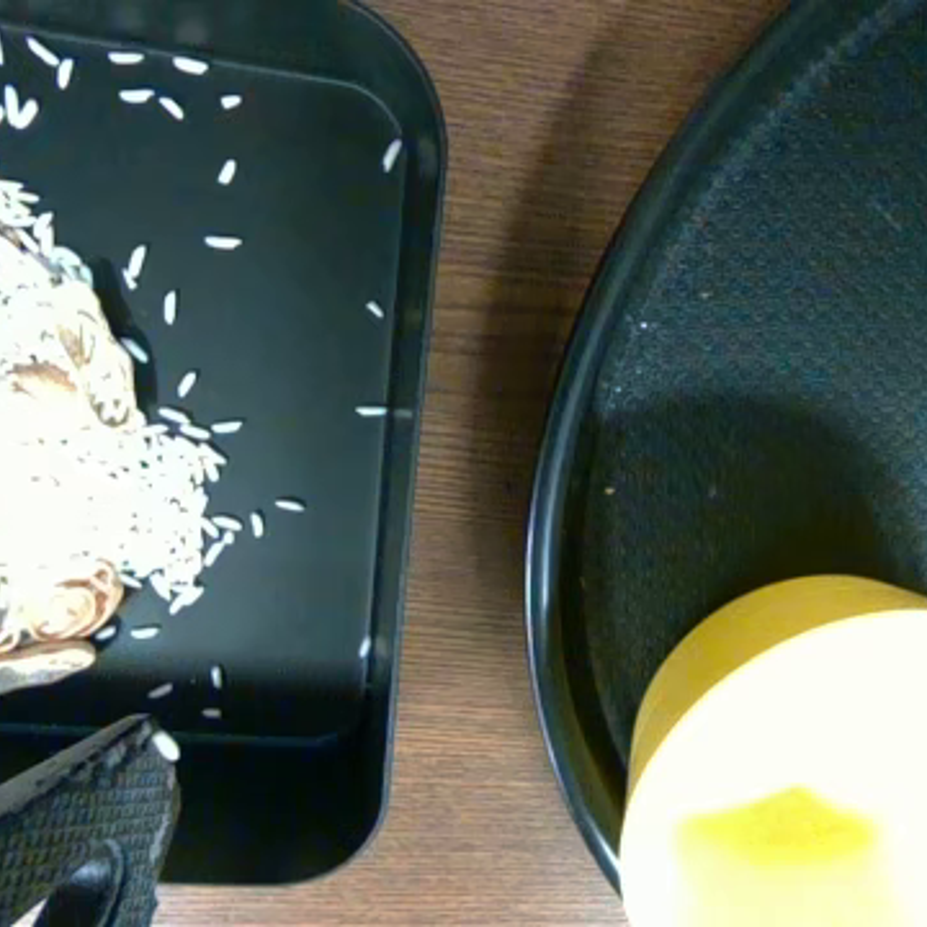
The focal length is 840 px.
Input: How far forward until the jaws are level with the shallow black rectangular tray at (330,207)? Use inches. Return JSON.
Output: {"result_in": 4.8}
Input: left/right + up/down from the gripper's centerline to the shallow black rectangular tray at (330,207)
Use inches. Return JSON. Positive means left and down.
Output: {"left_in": 2.2, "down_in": -1.7}
